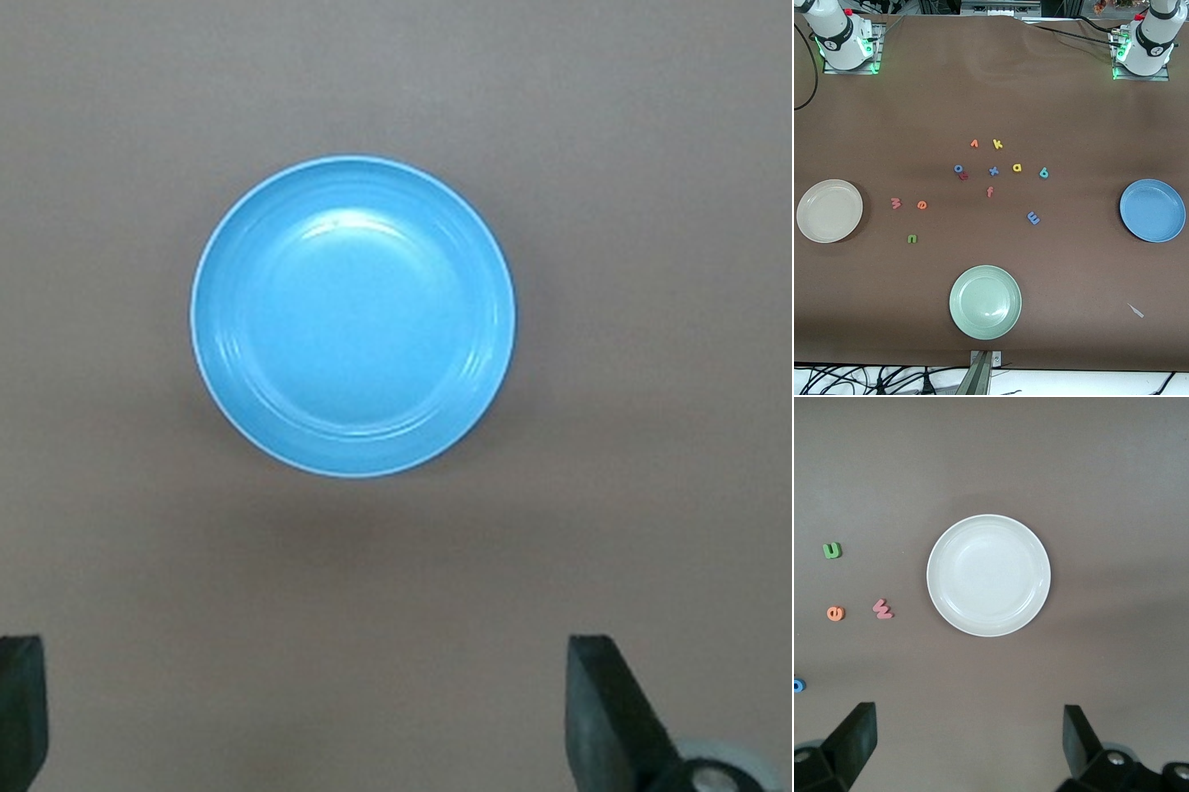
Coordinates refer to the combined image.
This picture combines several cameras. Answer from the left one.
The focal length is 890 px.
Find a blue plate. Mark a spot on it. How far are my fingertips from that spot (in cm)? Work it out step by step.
Where the fingertips would meet: pixel (308, 653), depth ≈ 16.4 cm
Blue plate: pixel (353, 318), depth ≈ 56.2 cm
Forward = object depth − fingertip depth = 56.2 − 16.4 = 39.8 cm
Right of the fingertips ≈ 0.4 cm
Down from the fingertips ≈ -6.2 cm
Total distance = √(forward² + right² + down²) = √(39.8² + 0.4² + (-6.2)²) = 40.3 cm
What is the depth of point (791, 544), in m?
0.575
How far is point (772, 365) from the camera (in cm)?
56.1
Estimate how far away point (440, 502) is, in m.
0.579
